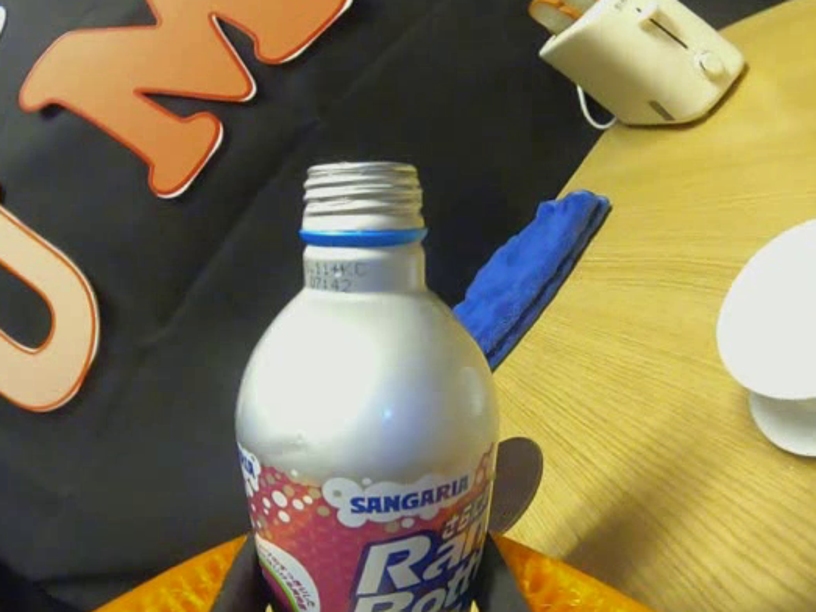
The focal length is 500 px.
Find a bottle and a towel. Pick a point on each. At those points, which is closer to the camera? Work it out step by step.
Bottle: pixel (367, 386), depth ≈ 8.9 cm
Towel: pixel (534, 261), depth ≈ 44.2 cm
Depths: 8.9 < 44.2
Closer: bottle
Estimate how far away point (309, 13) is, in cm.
47.9
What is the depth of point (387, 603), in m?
0.10
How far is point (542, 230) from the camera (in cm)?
46.7
